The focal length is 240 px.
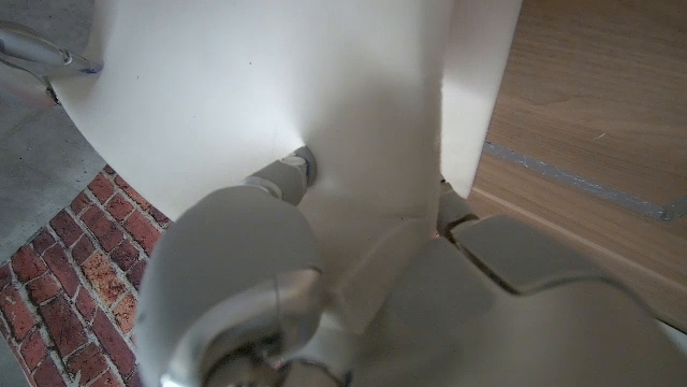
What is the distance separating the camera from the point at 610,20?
17.6 centimetres

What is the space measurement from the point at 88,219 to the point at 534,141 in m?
1.110

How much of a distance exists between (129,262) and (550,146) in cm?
93.0

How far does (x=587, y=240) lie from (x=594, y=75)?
25.0 cm

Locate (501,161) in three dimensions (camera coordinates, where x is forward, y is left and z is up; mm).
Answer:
(330, -226, 48)

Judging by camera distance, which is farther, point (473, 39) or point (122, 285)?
point (122, 285)

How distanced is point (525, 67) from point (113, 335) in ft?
3.029

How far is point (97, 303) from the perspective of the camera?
630mm

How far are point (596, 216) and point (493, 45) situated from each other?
0.835 feet

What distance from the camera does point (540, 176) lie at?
312 mm

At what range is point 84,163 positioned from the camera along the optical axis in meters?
0.826

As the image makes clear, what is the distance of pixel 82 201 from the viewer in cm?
77.1

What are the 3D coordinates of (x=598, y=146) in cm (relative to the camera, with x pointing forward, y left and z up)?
(24.5, -26.7, 5.0)

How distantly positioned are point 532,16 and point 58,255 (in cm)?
115.6

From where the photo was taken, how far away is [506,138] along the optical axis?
29.8 centimetres

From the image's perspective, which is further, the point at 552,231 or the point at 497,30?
the point at 552,231

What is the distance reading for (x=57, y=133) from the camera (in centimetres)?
73.9

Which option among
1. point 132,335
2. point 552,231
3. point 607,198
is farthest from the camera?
point 132,335

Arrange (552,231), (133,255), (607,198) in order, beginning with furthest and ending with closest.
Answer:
(133,255) > (552,231) > (607,198)

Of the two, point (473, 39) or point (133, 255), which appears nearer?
point (473, 39)

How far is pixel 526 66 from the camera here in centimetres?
22.8

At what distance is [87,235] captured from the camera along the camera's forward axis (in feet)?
2.358

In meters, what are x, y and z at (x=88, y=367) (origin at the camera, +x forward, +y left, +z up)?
(0.571, 0.596, -0.367)
